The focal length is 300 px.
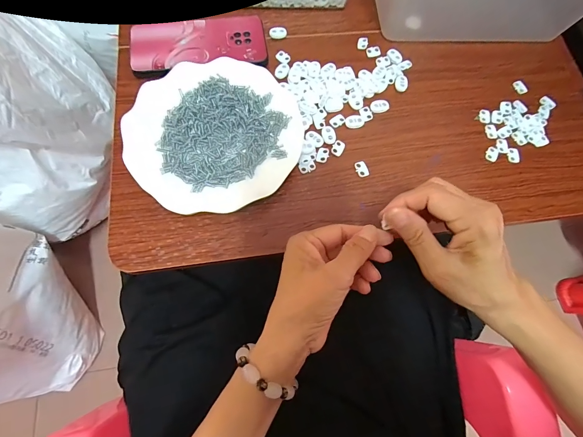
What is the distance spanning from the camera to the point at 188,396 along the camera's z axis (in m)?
0.39

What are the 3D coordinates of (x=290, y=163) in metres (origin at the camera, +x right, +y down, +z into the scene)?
(-0.001, -0.058, 0.324)

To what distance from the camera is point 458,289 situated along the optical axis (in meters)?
0.23

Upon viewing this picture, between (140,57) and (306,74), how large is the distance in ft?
0.66

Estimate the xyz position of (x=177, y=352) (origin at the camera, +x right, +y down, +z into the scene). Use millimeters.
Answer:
(-146, 172, 391)

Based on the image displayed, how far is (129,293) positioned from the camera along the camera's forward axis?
0.41 metres

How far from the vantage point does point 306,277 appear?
0.756 ft

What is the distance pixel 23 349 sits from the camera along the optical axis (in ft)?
1.86

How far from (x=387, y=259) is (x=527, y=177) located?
22.7cm

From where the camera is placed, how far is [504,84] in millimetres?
392

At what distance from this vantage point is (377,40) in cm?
40.9

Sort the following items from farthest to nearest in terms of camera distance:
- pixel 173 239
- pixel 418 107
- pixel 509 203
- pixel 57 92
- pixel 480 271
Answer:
1. pixel 57 92
2. pixel 418 107
3. pixel 509 203
4. pixel 173 239
5. pixel 480 271

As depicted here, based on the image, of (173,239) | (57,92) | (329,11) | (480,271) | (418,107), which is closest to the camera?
(480,271)

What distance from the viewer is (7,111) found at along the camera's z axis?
0.47m

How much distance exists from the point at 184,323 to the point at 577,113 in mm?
576

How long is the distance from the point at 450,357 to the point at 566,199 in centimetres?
23.1

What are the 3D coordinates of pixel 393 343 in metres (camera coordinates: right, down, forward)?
(0.130, 0.160, 0.389)

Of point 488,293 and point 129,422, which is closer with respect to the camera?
point 488,293

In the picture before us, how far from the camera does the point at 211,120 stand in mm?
340

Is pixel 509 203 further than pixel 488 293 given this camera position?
Yes

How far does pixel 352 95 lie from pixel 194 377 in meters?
0.41

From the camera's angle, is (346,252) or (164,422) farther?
(164,422)

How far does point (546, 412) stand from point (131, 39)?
61.8 cm
